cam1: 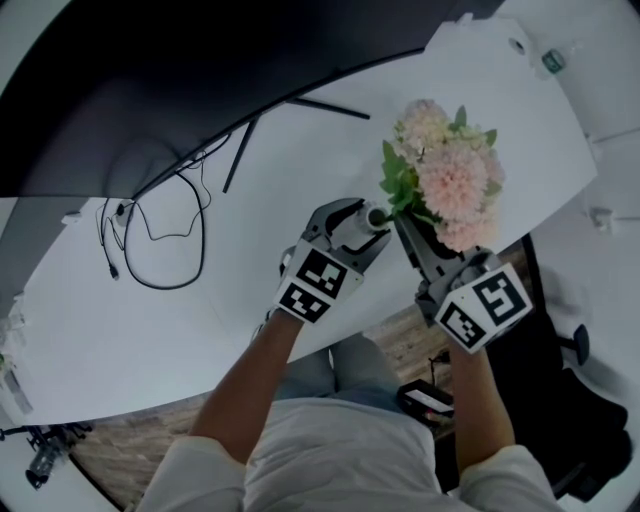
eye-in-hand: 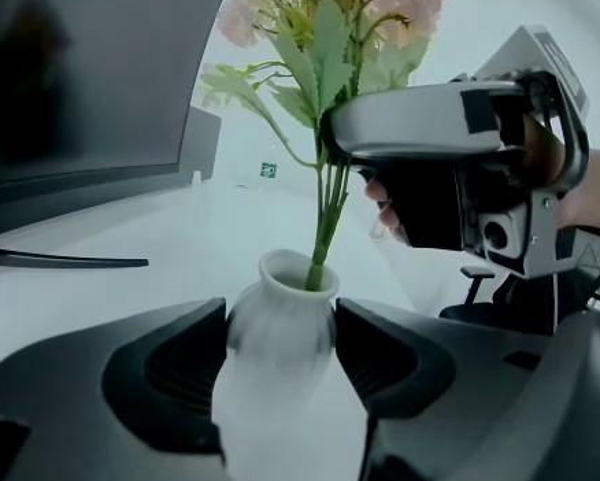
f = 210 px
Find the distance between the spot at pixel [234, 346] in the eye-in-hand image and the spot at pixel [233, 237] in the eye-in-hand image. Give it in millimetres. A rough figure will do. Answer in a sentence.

In the real scene, the spot at pixel [234, 346] in the eye-in-hand image and the spot at pixel [233, 237] in the eye-in-hand image are separated by 315 millimetres, point to point.

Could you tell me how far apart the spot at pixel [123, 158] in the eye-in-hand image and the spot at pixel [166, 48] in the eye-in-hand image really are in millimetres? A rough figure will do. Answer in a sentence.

The spot at pixel [123, 158] in the eye-in-hand image and the spot at pixel [166, 48] in the eye-in-hand image are 163 millimetres apart.

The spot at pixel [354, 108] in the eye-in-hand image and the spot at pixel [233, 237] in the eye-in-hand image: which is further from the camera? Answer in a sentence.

Checking the spot at pixel [354, 108] in the eye-in-hand image against the spot at pixel [233, 237] in the eye-in-hand image, the farther from the camera turns out to be the spot at pixel [233, 237] in the eye-in-hand image.

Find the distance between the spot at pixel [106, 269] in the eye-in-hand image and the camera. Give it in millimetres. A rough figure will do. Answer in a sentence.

The scene depth at the spot at pixel [106, 269] in the eye-in-hand image is 197 millimetres.

